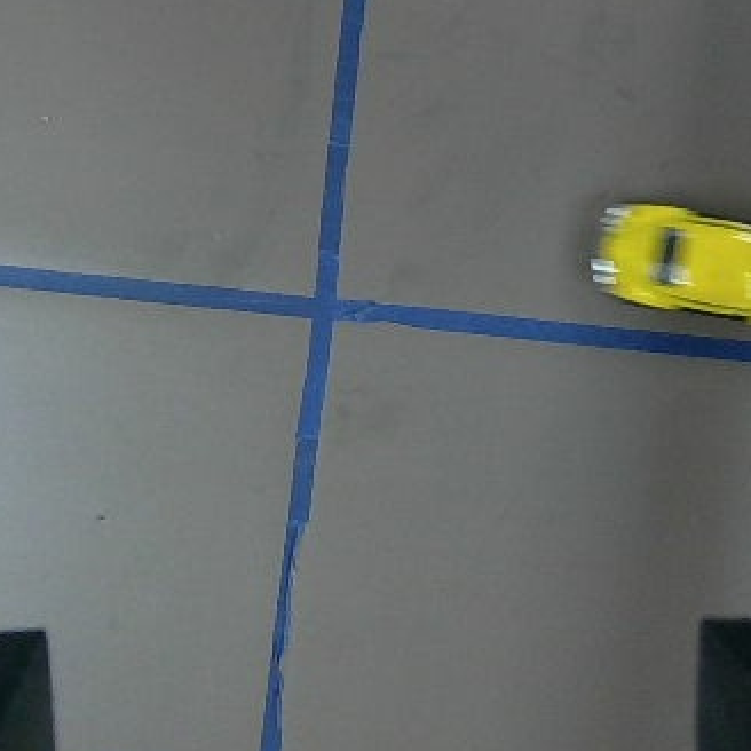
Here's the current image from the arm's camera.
- how should the end effector move to reach the car, relative to itself
Answer in cm. Roughly is fine. Use signs: + is right and up and forward.
= [+16, +2, +33]
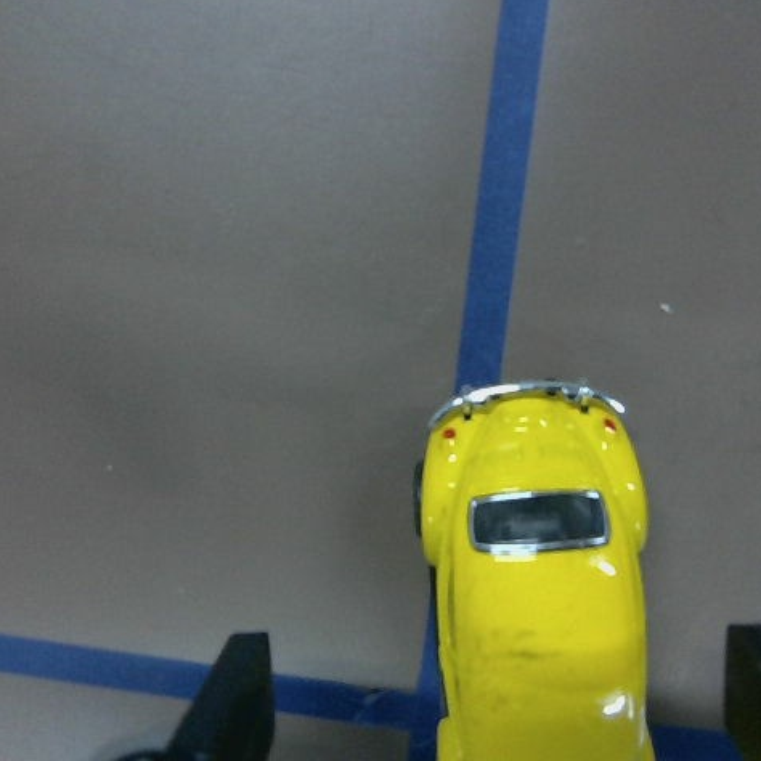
- how should the end effector move to reach the car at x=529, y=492, relative to itself
Answer in cm. Roughly is fine. Positive means right and up and forward.
= [+1, +4, -1]
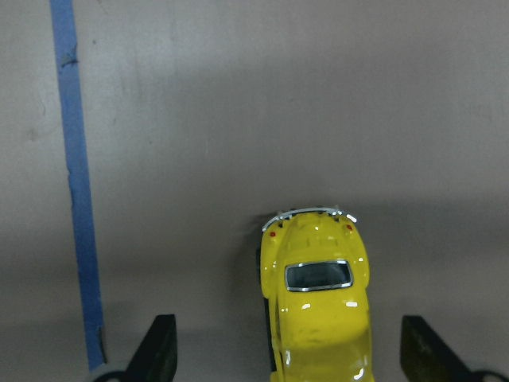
- how should the end effector move to reach the car, relative to itself
Answer in cm. Roughly is fine. Positive means right and up and forward.
= [+1, +3, -1]
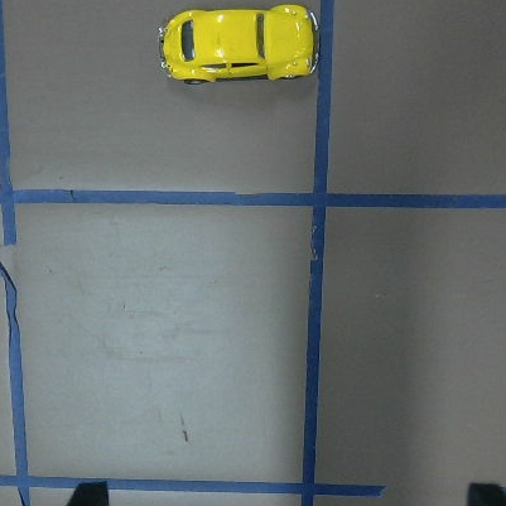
- how should the end effector move to reach the car, relative to itself
Answer in cm. Roughly is fine. Positive means right and up and forward.
= [-4, +19, +26]
